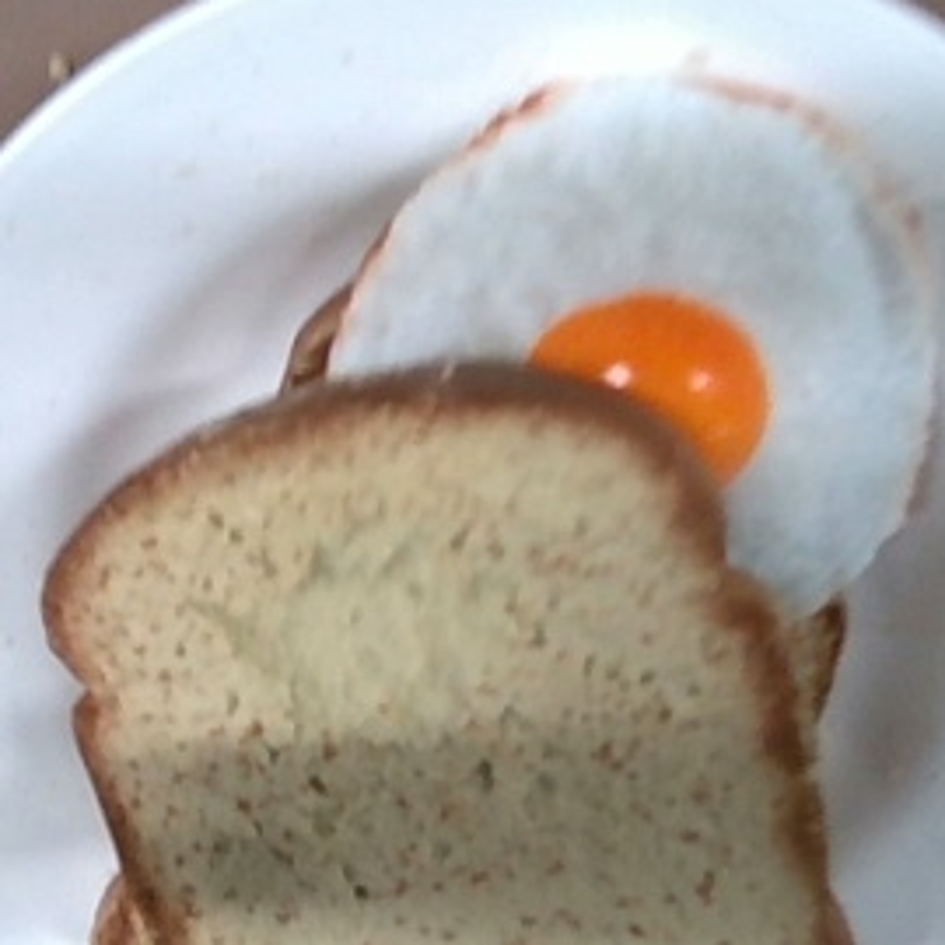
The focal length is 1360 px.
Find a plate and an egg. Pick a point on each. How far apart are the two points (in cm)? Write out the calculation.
Plate: pixel (57, 348), depth ≈ 21.1 cm
Egg: pixel (687, 330), depth ≈ 19.5 cm
Gap across the image ≈ 9.4 cm
Depth gap = 21.1 - 19.5 = 1.6 cm
Distance = √(gap across the image² + depth gap²) = √(9.4² + 1.6²) = 9.5 cm
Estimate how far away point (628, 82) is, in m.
0.189
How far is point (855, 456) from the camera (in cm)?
20.5
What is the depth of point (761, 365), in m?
0.198
